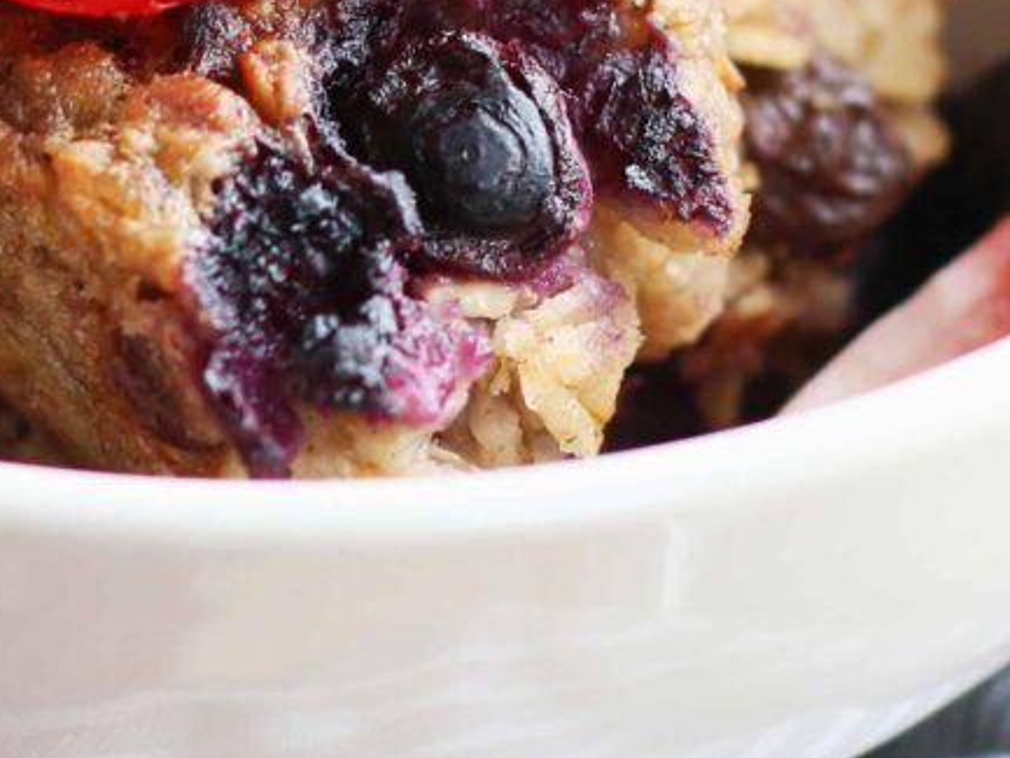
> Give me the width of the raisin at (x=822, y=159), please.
roughly 1.1 centimeters
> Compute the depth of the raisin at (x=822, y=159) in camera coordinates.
roughly 22.2 centimeters
